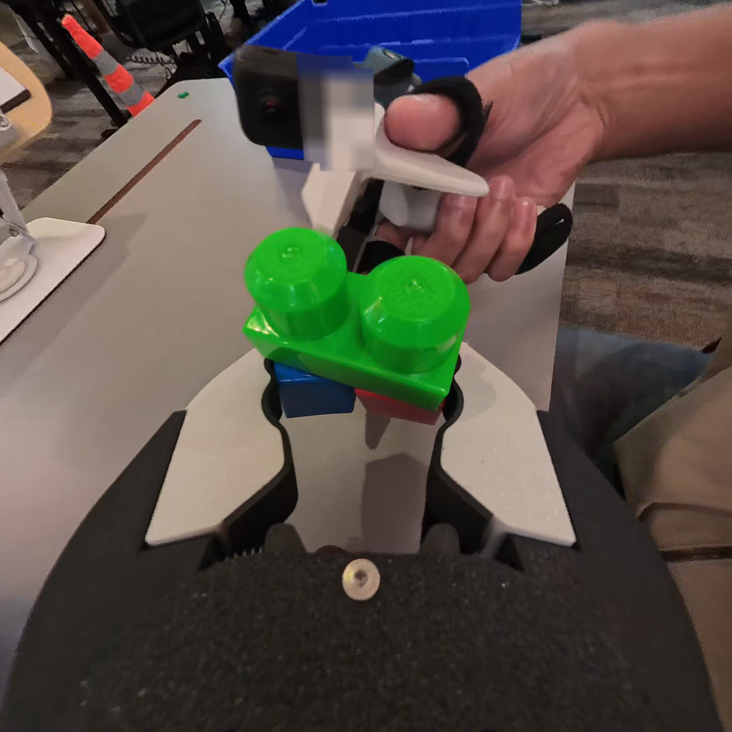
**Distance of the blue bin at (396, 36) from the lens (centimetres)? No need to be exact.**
41 centimetres

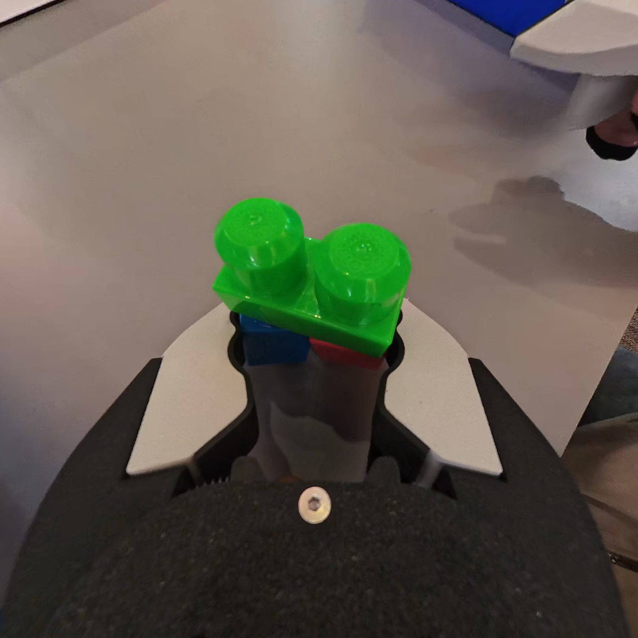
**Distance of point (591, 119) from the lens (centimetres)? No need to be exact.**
14 centimetres

